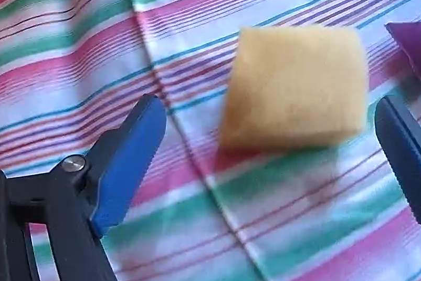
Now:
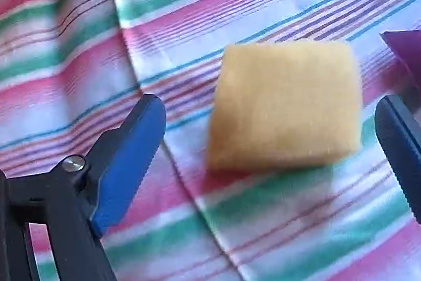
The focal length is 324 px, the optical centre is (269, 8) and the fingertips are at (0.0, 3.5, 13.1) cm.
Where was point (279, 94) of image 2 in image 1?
[292, 76]
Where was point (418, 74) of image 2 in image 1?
[419, 65]
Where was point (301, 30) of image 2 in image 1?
[310, 18]
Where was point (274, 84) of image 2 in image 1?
[288, 66]
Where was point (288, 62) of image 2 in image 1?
[301, 46]
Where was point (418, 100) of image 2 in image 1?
[419, 88]
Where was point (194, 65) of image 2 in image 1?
[207, 48]
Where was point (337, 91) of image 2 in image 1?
[346, 74]
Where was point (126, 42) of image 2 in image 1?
[140, 25]
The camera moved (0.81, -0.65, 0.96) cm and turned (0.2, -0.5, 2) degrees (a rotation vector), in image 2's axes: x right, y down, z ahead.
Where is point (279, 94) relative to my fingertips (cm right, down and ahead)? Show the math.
In image 1: (292, 76)
Lens distortion: small
With the camera's turn undone = (292, 76) rotated by (-0.2, 0.5, -2) degrees = (297, 76)
Shift in x = 297 - 279 = 18 px
Pixels from centre = 297 - 269 = 28 px
Depth = (focal length * move right - pixels from centre * move ahead) / shift = (324 * 0.81 - 28 * 0.96) / 18 = (262.44 - 26.88) / 18 = 235.56 / 18 = 13.1 cm
Right of the camera = (x - centre x) * depth / focal length = (279 - 269) * 13.1 / 324 = 0.4 cm
Down from the camera = (y - centre y) * depth / focal length = (94 - 8) * 13.1 / 324 = 3.5 cm
Offset = (right, down, depth) - fingertips = (0.4, 3.5, 13.1) - (0.0, 3.5, 13.1) = (0.4, 0.0, 0.0) cm
Between the fingers? yes
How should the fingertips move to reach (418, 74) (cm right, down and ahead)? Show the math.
In image 1: (419, 65)
Lens distortion: too large to triangulate
Depth by eye: about 16.2 cm
Right of the camera: about 8.1 cm
Down from the camera: about 3.6 cm
Offset = (right, down, depth) - fingertips = (8.1, 3.6, 16.2) - (0.0, 3.5, 13.1) = (8.1, 0.1, 3.1) cm
Between the fingers? no
